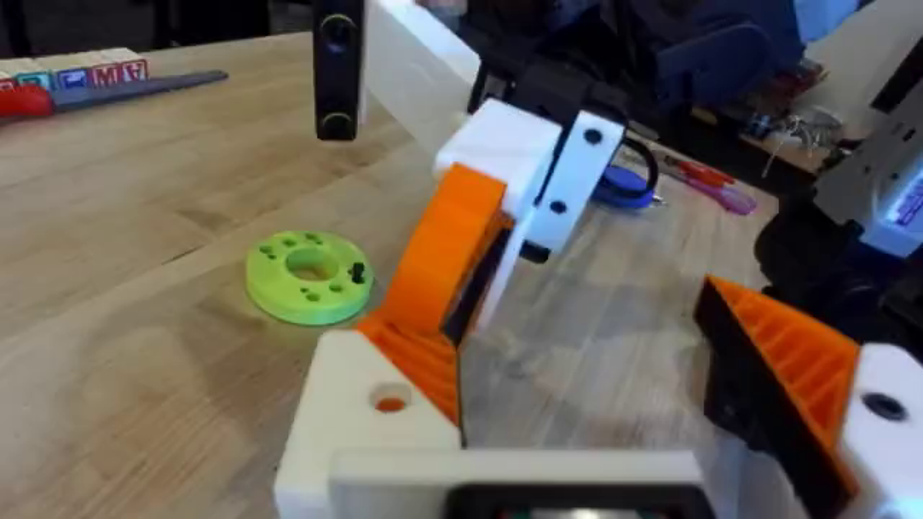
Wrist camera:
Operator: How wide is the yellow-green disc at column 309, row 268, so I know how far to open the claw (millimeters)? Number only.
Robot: 87
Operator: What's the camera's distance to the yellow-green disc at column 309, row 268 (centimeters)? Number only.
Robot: 40.5
